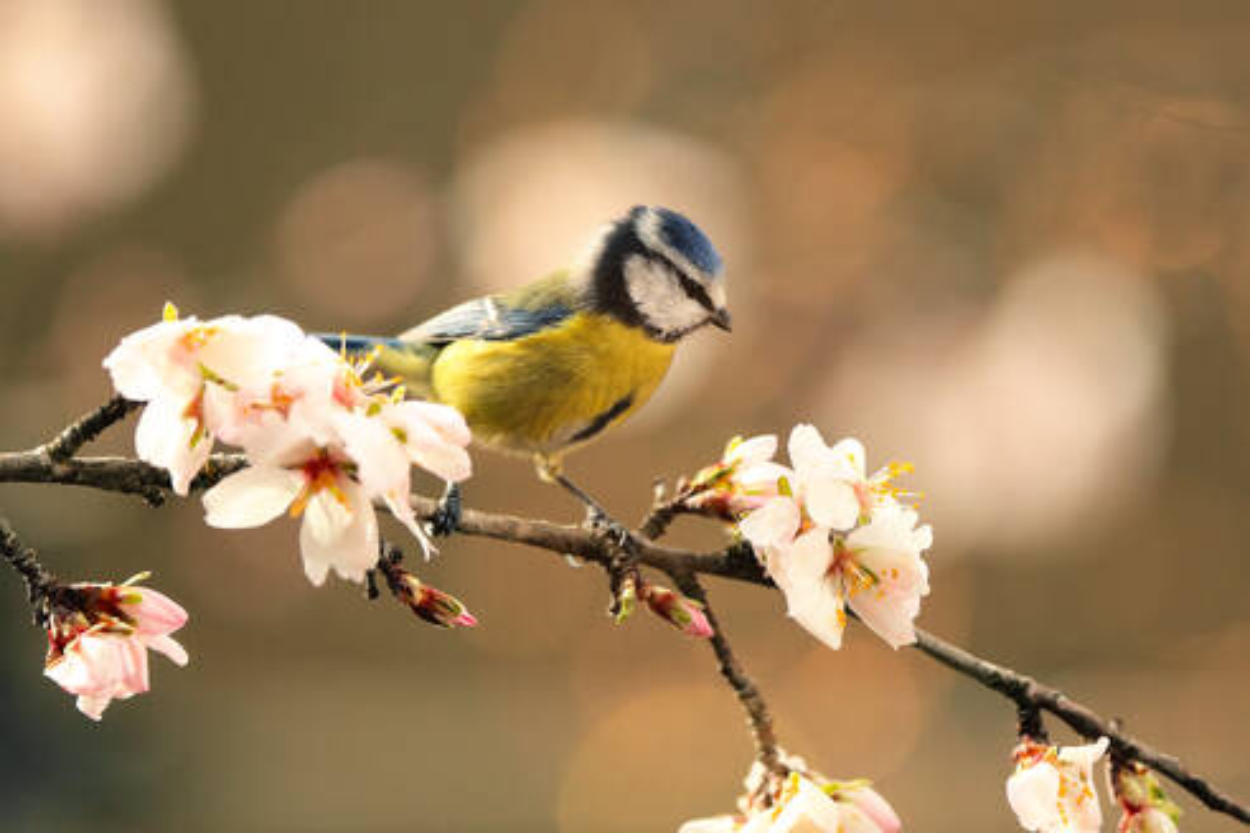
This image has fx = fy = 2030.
Find the distance between the spot at pixel (318, 516) and the camera. Tell me briefly.
Estimated at 0.347 m.
What's the depth to the thin twig seen at (738, 681)? Tell me briefly.
Its depth is about 0.392 m.
How far off is the spot at pixel (135, 478) from the thin twig seen at (738, 681)? Tell me briefly.
~0.120 m
Find the distance between the spot at pixel (135, 478) and the camera. Tell me briefly.
Around 0.363 m.
Tell me how far into the scene the spot at pixel (316, 491) sits, measured from the camera. Tell me briefly.
That's 0.348 m.
Give me the depth of the spot at pixel (849, 562). Tell me briefly.
Roughly 0.384 m from the viewpoint.
